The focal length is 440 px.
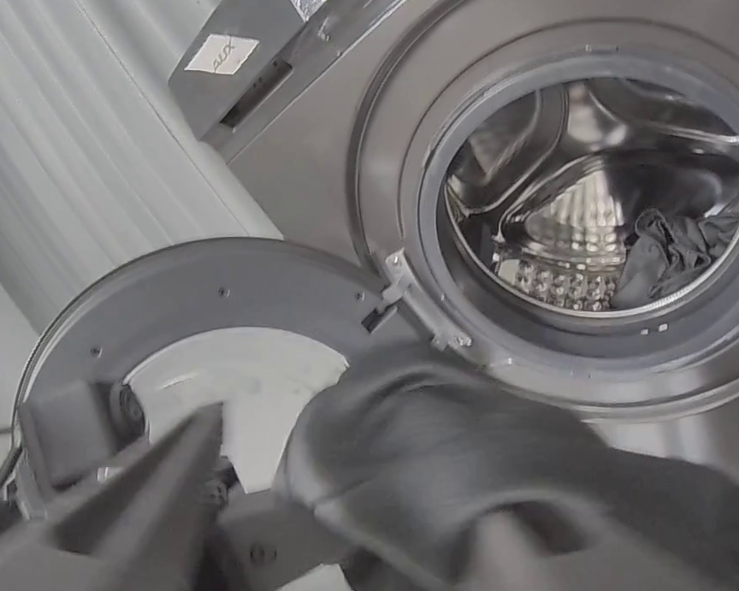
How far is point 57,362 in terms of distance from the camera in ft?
1.146

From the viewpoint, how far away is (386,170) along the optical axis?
0.402 metres

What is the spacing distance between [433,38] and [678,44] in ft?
0.584

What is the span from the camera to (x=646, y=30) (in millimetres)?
240

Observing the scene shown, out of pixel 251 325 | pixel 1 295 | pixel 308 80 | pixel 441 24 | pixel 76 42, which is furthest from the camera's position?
pixel 1 295

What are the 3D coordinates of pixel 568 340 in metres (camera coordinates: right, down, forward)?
(0.213, 0.055, 0.475)

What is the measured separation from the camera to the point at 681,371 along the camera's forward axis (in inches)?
15.93

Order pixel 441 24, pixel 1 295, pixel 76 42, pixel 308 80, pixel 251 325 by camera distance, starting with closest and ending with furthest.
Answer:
pixel 441 24 < pixel 308 80 < pixel 251 325 < pixel 76 42 < pixel 1 295

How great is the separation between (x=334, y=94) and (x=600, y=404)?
0.431 metres

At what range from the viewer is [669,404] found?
0.433 meters

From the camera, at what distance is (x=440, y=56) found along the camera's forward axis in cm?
30.8

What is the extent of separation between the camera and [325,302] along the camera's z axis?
426 millimetres

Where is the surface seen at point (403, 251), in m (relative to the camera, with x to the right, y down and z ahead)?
(0.035, -0.044, 0.459)

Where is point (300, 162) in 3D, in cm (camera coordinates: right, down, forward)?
(-6.8, -13.0, 42.4)

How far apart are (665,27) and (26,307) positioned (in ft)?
13.304

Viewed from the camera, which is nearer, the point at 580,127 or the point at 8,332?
the point at 580,127

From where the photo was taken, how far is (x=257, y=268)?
399 millimetres

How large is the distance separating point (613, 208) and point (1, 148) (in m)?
2.623

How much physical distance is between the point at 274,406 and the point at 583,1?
1.357ft

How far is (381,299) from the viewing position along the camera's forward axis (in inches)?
17.49

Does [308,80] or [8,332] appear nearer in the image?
[308,80]

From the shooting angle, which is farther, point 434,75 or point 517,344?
point 517,344

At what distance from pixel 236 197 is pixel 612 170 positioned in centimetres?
94.7
